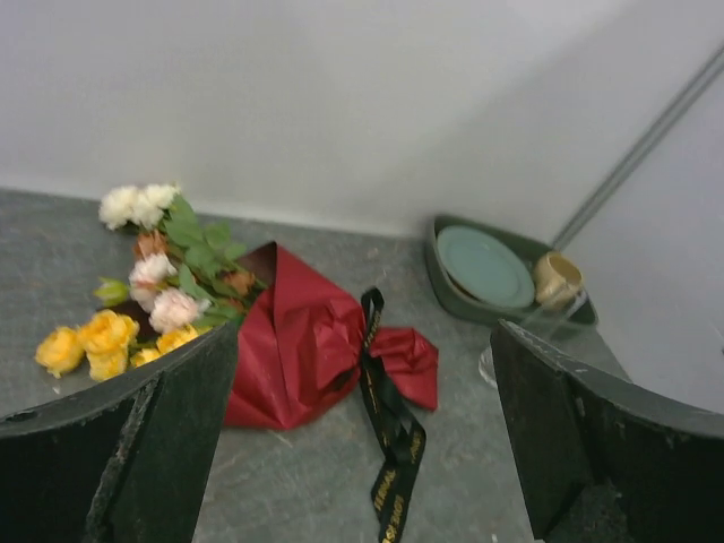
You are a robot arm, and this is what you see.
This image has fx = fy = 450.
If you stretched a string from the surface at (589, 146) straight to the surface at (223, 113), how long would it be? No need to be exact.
718 mm

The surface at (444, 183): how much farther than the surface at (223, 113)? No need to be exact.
215 mm

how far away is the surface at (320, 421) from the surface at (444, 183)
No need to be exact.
527 mm

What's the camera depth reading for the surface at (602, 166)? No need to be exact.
959 mm

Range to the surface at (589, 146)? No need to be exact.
907 mm

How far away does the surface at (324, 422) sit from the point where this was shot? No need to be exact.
565 mm

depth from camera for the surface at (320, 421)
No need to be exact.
565 mm

